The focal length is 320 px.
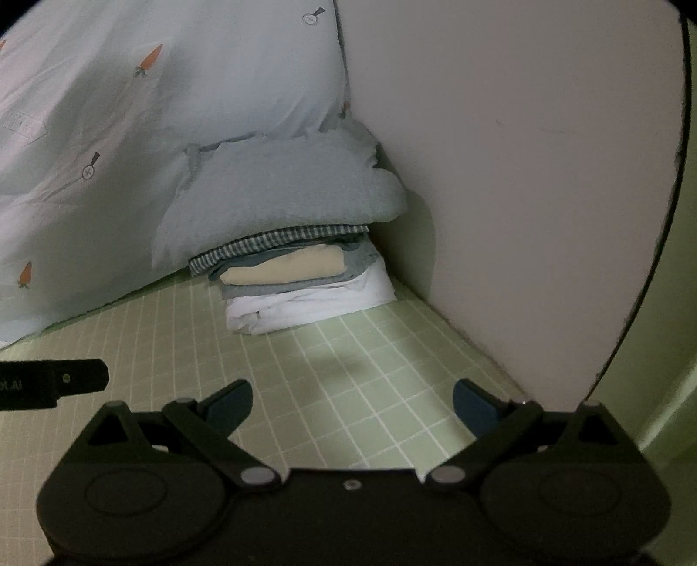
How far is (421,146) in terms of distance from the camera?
38.2 centimetres

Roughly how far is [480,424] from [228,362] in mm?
379

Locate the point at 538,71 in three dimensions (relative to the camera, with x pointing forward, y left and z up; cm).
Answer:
(19.4, -15.8, 20.1)

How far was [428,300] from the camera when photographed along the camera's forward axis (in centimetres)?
48.9

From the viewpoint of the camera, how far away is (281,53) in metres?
0.412

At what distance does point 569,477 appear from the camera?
4.6 cm

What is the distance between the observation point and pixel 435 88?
1.034 feet

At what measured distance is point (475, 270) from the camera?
0.376m

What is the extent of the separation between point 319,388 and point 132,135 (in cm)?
50.2

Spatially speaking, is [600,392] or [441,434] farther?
[441,434]

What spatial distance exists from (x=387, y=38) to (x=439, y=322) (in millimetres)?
426

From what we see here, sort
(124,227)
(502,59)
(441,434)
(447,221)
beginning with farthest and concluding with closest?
(124,227) > (447,221) > (441,434) > (502,59)

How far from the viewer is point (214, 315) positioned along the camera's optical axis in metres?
0.496

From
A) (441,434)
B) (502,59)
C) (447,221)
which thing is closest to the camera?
(502,59)

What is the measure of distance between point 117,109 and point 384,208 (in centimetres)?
47.6

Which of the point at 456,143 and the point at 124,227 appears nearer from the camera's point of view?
the point at 456,143

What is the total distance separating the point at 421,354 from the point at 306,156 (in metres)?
0.321

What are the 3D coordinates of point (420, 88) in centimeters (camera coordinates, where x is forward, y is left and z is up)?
(33.7, -7.9, 26.9)

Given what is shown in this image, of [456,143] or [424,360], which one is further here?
[424,360]

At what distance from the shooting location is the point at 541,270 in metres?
0.287

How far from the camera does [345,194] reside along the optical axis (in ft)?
1.256

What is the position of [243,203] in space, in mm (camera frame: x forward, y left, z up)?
(369, 140, 121)

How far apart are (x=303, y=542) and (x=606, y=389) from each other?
324 mm
